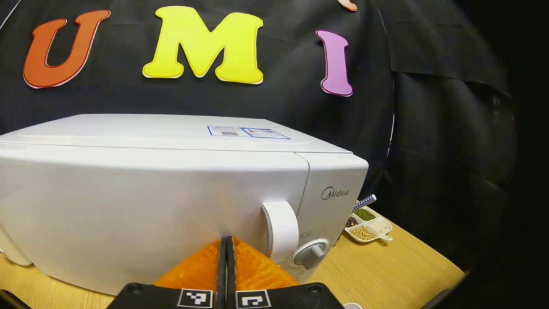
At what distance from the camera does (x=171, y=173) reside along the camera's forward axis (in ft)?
0.34

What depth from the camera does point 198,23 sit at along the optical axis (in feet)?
1.35

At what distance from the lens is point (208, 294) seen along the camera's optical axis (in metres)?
0.06

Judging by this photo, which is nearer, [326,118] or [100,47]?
[100,47]

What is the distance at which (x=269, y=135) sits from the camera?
214mm

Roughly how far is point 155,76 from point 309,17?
1.938 ft

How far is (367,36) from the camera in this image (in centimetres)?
69.3

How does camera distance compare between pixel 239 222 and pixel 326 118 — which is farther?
pixel 326 118

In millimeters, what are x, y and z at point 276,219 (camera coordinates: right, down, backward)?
(3, 48, -124)

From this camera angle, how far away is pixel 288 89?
1.907 feet

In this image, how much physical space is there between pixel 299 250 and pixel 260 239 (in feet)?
0.17

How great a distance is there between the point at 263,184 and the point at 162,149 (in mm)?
73

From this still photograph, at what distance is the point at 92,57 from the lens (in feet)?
0.94

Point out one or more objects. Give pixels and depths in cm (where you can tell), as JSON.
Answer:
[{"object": "white upright door handle", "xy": [280, 232], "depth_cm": 12.0}, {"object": "round grey knob", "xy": [311, 253], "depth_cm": 16.9}, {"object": "white box-shaped microwave oven", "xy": [160, 199], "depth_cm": 10.4}, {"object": "pale wooden desk", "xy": [394, 274]}]

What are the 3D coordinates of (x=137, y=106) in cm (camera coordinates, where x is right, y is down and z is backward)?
(-33.9, -14.1, -39.6)

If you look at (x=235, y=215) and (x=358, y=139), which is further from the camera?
(x=358, y=139)

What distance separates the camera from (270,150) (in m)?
0.15

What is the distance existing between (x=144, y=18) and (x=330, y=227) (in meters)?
0.66
